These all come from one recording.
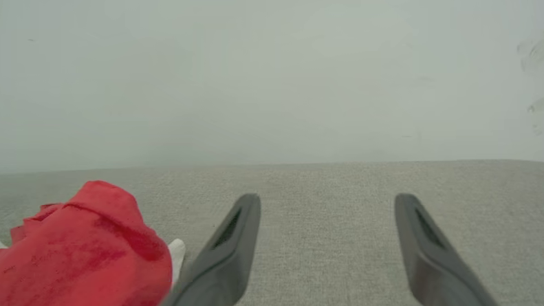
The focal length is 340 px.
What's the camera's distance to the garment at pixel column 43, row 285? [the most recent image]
6.9 inches.
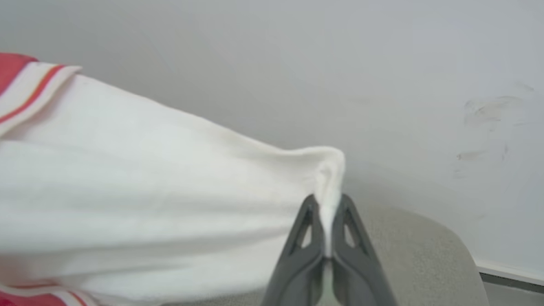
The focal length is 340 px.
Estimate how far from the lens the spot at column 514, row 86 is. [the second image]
17.6 inches.
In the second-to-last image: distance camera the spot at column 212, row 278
3.0 inches.
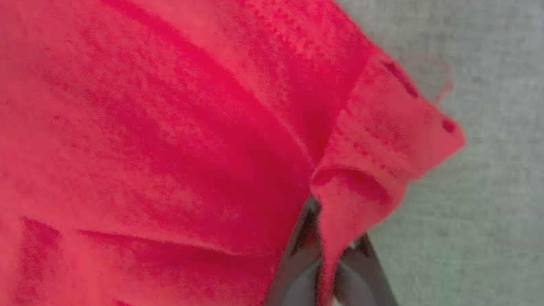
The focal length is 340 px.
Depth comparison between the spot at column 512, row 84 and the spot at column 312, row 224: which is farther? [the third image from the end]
The spot at column 512, row 84.
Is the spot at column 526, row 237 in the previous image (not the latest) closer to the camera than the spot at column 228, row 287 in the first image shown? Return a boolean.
False
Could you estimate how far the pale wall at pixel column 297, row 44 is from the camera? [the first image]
21.2 inches.
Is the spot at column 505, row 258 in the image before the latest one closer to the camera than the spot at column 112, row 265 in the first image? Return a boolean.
False
